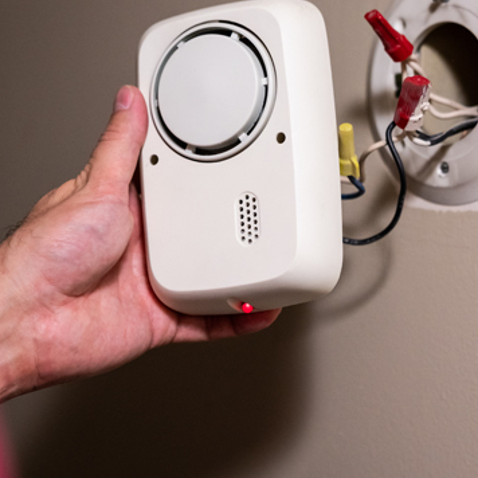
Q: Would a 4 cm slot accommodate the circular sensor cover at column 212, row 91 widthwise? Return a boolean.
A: False
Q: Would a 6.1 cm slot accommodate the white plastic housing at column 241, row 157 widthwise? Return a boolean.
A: False
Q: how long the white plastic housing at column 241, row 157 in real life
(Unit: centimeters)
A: 14.8
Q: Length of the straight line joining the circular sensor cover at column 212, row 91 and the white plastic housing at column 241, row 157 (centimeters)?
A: 3.6
